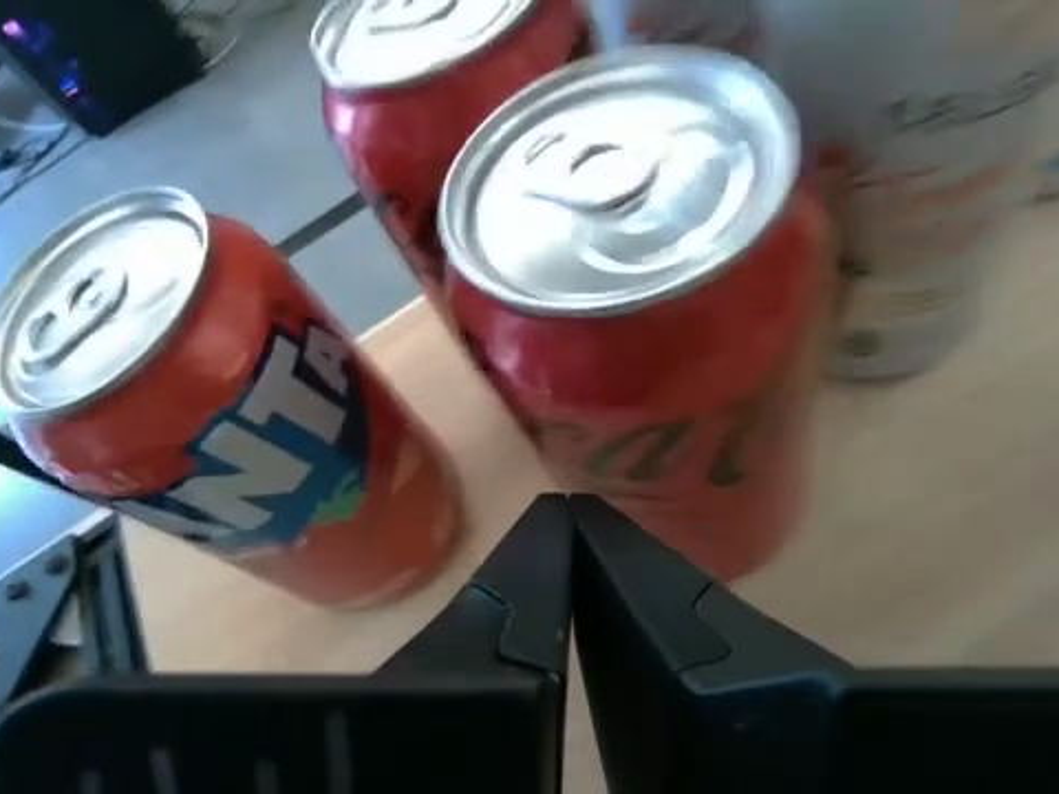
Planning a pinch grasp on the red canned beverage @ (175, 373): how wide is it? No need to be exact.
59 mm
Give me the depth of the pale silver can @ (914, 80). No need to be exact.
119 mm
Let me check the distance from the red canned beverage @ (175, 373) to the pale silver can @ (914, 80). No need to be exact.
139 mm
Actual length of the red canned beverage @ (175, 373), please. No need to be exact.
125 mm
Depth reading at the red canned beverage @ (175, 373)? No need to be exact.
132 mm
